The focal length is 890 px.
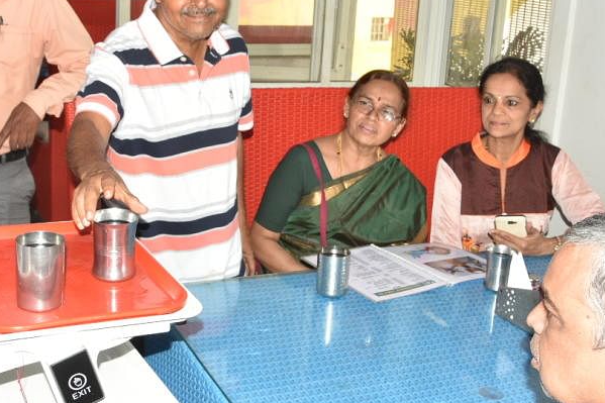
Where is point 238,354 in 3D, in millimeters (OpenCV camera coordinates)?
(-127, 302, 1771)

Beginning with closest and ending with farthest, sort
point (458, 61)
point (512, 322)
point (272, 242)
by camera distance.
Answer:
point (512, 322) < point (272, 242) < point (458, 61)

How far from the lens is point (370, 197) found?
2.61 metres

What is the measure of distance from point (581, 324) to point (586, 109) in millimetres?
2167

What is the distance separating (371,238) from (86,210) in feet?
4.00

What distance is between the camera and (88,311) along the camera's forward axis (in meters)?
1.37

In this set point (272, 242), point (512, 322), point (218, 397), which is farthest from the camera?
point (272, 242)

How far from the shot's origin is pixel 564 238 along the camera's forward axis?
129 centimetres

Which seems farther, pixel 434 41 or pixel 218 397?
pixel 434 41

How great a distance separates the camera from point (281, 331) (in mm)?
1888

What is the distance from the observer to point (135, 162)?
2079 mm

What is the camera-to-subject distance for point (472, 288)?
223 cm

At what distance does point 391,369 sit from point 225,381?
0.33 metres

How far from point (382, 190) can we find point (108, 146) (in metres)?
0.88

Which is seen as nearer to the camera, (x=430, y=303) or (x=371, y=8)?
(x=430, y=303)

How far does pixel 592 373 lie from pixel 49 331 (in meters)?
0.76

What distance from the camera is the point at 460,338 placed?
1.93m

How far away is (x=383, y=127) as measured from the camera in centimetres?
256

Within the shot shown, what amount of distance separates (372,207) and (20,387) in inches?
51.4

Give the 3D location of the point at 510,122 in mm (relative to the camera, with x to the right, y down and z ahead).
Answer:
(643, -245, 2761)

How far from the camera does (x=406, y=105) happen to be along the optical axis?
2607 mm

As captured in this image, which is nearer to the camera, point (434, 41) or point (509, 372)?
point (509, 372)

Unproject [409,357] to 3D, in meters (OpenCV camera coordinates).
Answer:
(0.22, 0.31, 1.82)
